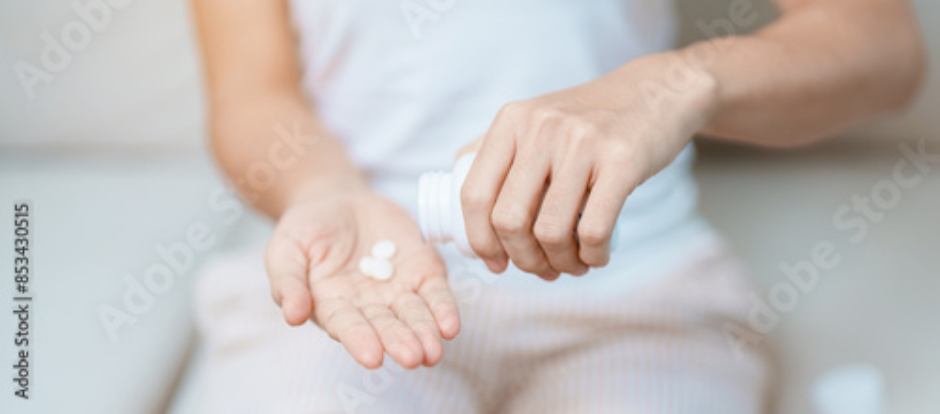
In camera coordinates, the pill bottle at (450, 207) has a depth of 0.628 m.
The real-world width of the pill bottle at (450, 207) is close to 0.042 m.
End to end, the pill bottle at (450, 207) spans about 0.095 m.
